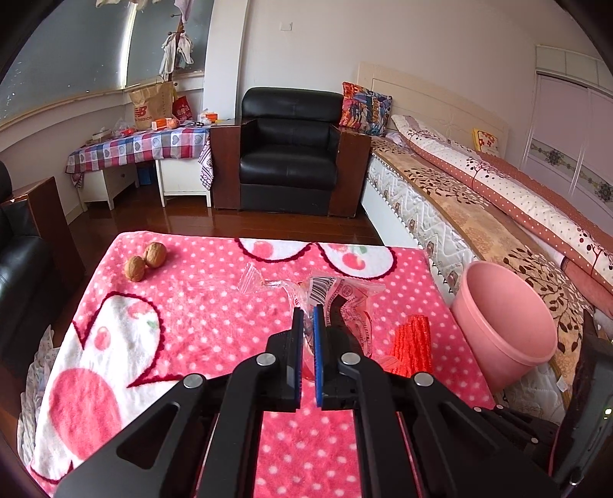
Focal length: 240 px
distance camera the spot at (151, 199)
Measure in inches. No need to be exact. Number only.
58
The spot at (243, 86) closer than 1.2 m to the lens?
No
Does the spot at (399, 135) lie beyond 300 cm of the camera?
No
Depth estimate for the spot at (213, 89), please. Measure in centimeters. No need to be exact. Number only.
142
